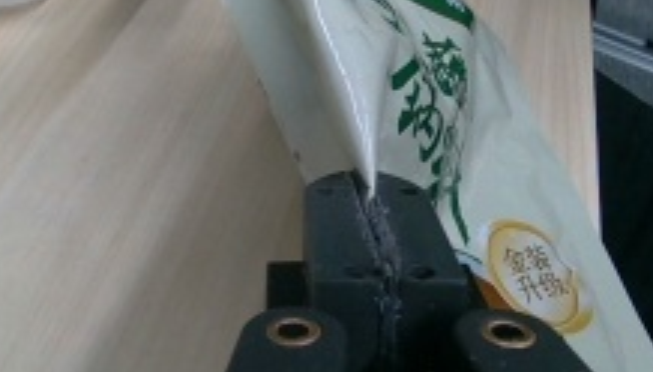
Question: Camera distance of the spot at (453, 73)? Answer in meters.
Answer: 0.158

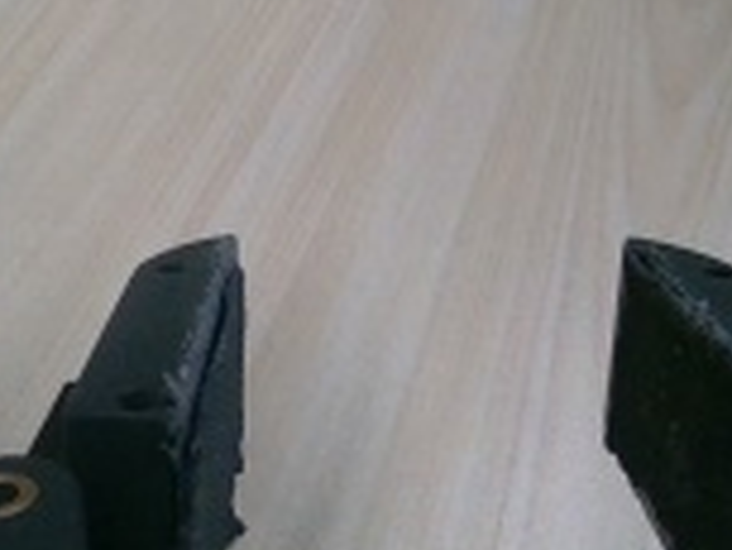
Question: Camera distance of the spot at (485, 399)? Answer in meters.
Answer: 0.178

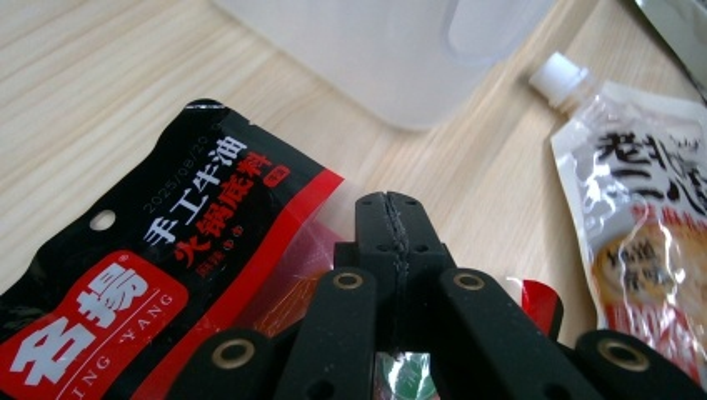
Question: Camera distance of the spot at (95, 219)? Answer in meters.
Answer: 0.121

